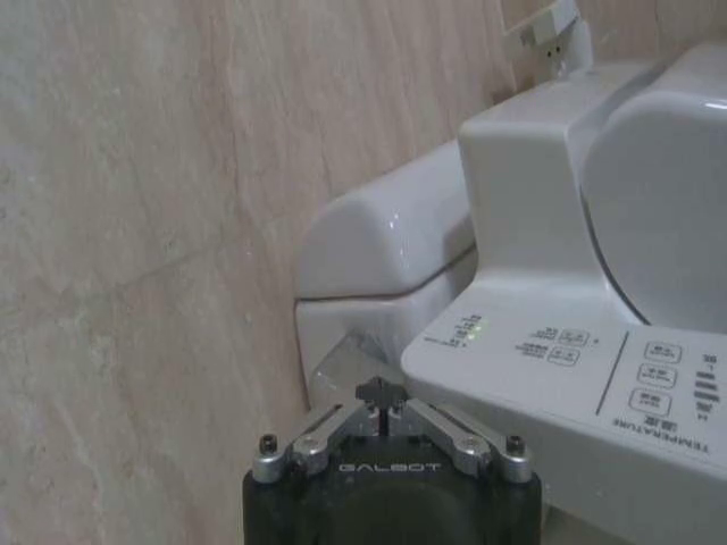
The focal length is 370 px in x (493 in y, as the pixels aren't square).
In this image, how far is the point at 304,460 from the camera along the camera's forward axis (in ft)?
0.400

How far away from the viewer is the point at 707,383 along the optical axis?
146mm

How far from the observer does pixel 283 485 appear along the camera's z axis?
0.383 feet

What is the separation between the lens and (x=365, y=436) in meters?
0.145

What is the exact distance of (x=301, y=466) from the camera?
122 millimetres

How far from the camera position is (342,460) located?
12.9cm

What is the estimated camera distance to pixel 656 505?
13.4 centimetres

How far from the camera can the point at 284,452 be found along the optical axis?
12.4cm
